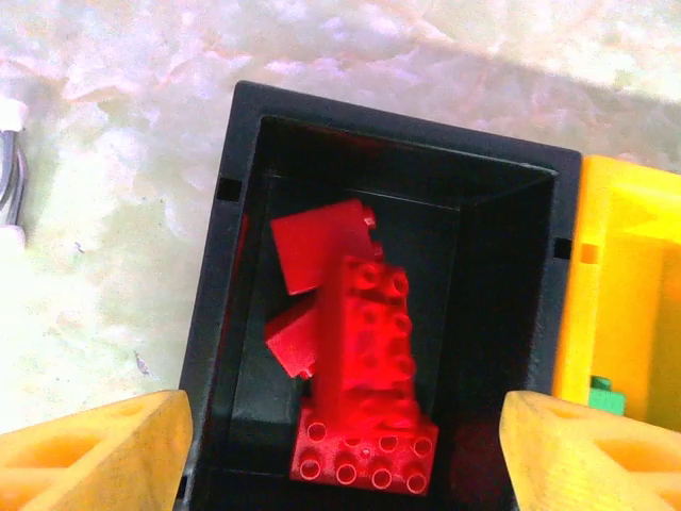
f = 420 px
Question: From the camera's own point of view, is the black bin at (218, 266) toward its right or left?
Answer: left

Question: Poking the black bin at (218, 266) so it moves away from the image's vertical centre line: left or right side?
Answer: right

